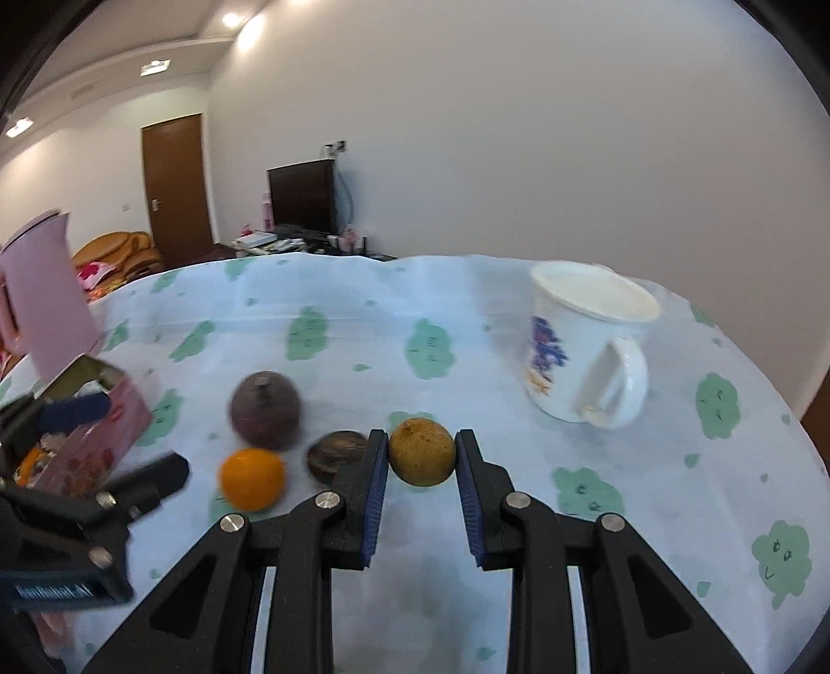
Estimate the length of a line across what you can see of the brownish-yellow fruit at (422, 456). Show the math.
Actual size ~ 2.6 cm
Opposite edges: (422, 417), (422, 487)
Apparent size = 487 - 417 = 70 px
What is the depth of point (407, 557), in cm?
13.7
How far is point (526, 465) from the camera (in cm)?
18.6
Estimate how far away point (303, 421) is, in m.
0.215
